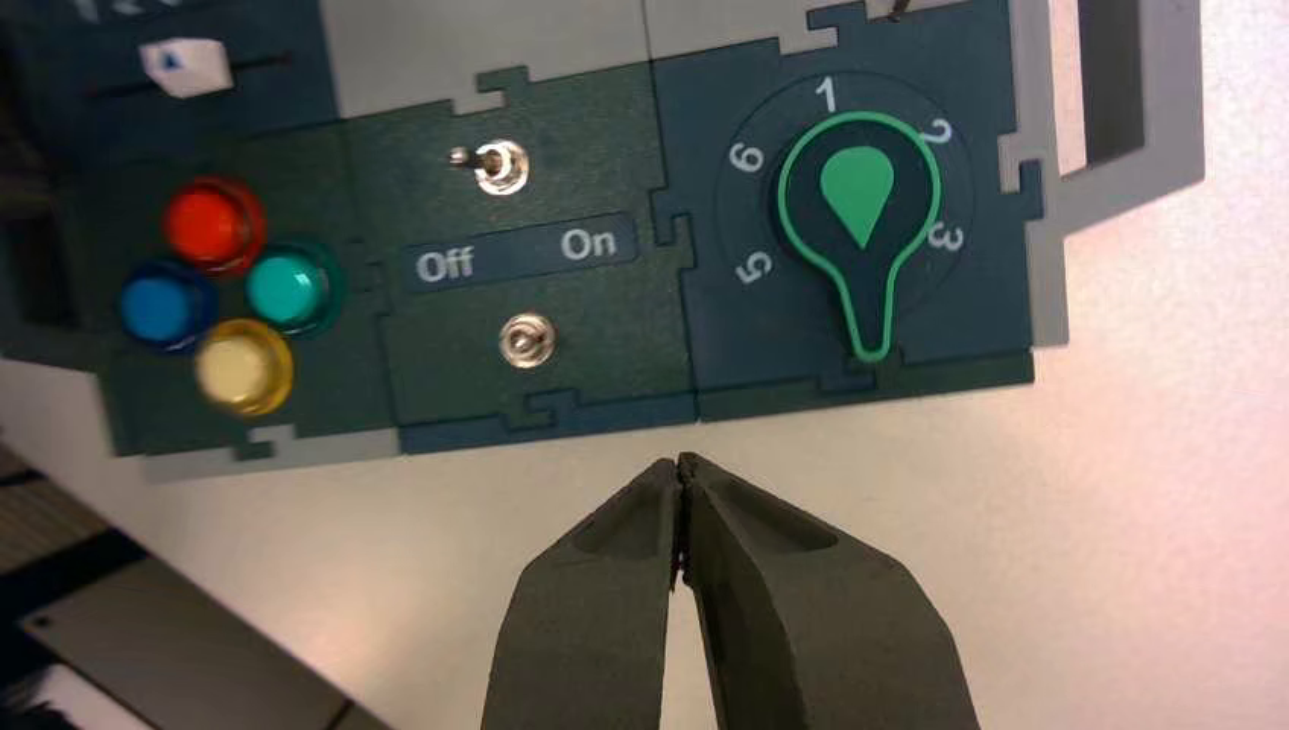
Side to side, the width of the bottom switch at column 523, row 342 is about 1.8 cm.
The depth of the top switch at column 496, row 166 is 19.5 cm.
